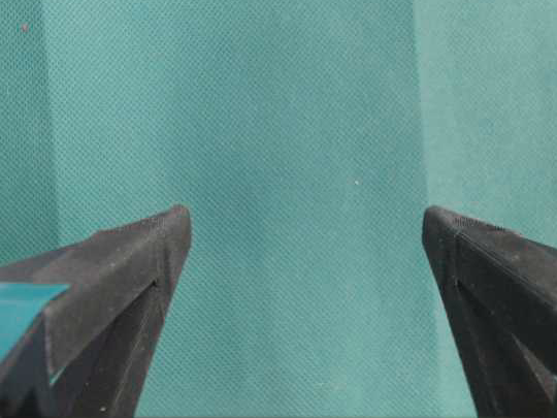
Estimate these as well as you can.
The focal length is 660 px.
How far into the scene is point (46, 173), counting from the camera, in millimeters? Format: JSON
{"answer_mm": 218}
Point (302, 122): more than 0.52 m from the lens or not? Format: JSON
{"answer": false}
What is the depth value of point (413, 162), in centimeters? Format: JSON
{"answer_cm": 22.2}
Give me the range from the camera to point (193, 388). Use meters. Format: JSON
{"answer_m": 0.218}
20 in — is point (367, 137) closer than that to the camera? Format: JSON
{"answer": true}
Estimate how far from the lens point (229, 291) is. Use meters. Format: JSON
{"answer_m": 0.219}
